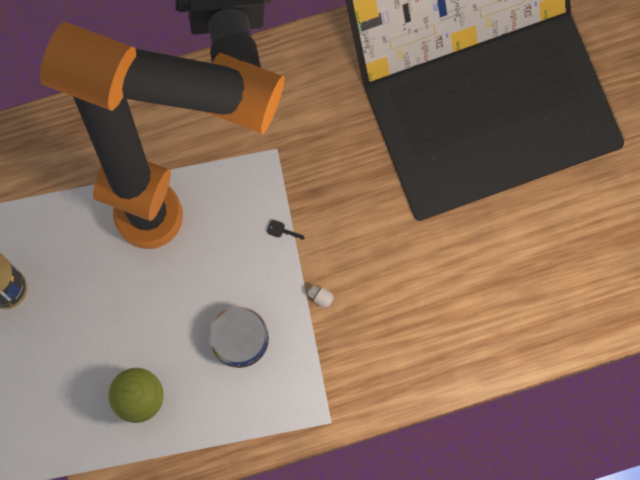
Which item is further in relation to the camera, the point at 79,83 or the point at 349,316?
the point at 349,316

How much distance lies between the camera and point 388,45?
2.47m

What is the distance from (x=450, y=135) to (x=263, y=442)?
0.53 m

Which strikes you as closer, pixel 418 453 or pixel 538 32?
pixel 538 32

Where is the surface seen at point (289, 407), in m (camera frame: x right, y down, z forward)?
(-0.044, 0.240, 2.442)

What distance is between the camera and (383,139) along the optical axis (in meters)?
2.52

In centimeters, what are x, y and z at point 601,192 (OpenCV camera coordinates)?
(41.4, -7.0, 249.9)

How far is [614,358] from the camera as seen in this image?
244.5 cm

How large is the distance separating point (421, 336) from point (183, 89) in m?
0.66

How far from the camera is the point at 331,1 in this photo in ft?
10.60

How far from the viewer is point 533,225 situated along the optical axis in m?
2.49

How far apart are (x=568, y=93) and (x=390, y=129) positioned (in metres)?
0.27

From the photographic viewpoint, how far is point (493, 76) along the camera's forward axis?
2529mm

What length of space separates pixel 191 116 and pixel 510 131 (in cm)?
47.5

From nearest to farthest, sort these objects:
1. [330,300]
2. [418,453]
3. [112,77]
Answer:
[112,77] < [330,300] < [418,453]

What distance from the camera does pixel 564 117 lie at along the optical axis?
98.92 inches

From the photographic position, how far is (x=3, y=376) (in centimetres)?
246.3

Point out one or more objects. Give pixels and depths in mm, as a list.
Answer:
- key (281, 230): 2495 mm
- plug (321, 296): 2451 mm
